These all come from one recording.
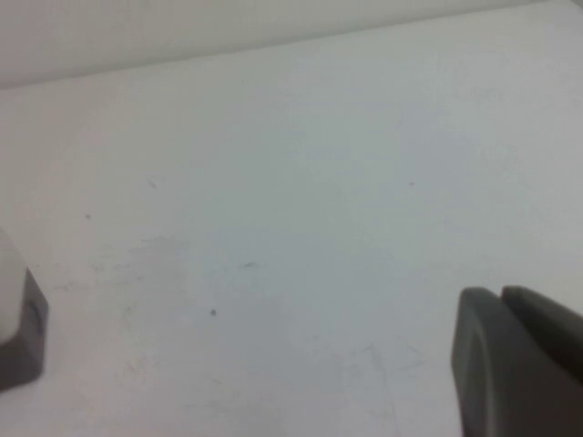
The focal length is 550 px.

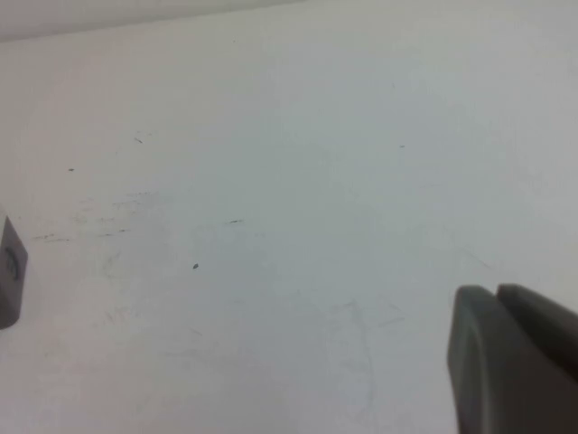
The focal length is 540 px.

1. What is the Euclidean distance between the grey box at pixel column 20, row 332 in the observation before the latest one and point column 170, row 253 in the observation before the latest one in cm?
11.2 cm.
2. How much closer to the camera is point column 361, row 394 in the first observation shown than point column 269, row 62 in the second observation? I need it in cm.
27.1 cm.
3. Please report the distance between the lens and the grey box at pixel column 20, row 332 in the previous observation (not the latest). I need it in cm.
31.5 cm.
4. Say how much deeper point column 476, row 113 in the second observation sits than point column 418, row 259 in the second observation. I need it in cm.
11.1 cm.
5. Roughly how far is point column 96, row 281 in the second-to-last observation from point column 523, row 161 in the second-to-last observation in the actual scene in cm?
31.9 cm.
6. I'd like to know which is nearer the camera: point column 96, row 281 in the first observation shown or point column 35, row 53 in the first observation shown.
Point column 96, row 281 in the first observation shown.
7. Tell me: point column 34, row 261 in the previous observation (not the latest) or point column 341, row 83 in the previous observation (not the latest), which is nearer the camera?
Point column 34, row 261 in the previous observation (not the latest).
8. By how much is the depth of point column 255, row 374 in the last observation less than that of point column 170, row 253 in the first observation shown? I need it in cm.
12.3 cm.
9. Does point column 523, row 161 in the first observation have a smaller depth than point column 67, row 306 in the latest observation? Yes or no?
No.
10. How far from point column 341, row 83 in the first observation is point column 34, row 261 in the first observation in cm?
33.9 cm.
